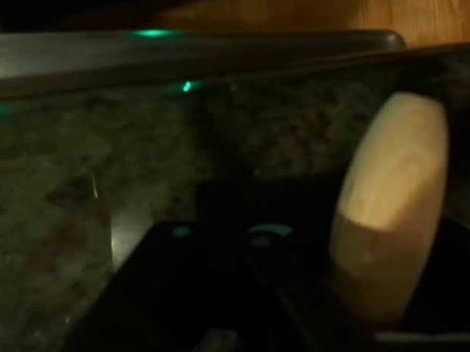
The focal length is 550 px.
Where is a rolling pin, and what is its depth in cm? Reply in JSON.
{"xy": [393, 187], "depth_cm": 13.2}
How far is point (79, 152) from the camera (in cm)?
15.0
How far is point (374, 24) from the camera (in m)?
1.147
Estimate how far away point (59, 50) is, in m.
0.189
